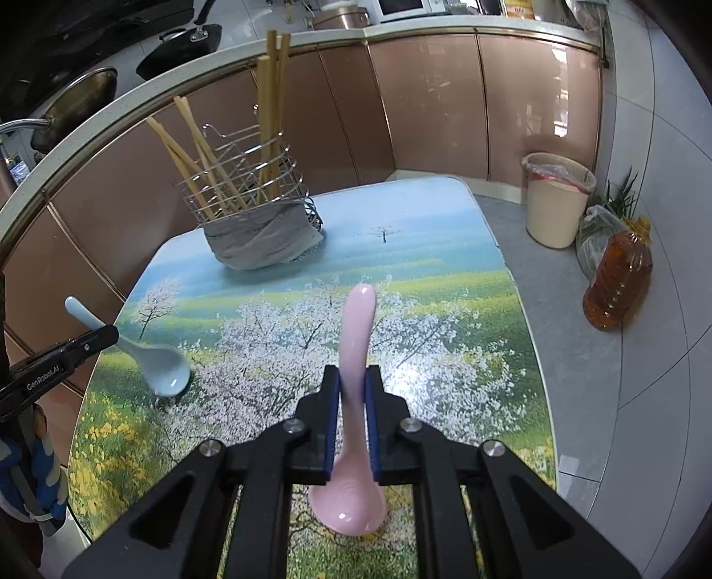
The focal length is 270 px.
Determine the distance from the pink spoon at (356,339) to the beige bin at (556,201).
88.1 cm

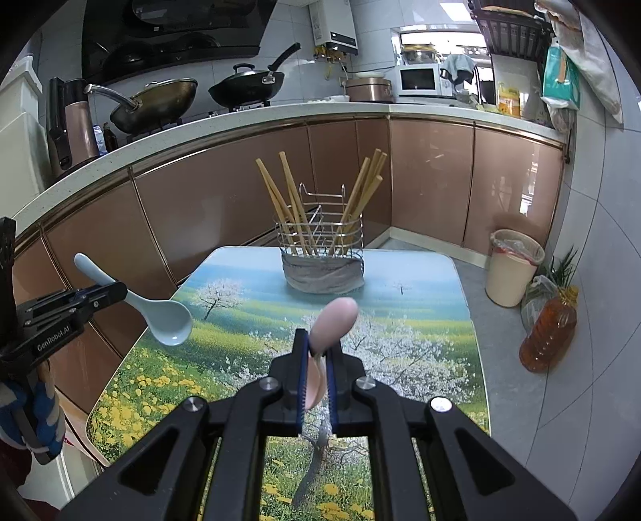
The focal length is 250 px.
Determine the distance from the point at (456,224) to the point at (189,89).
129.9 cm

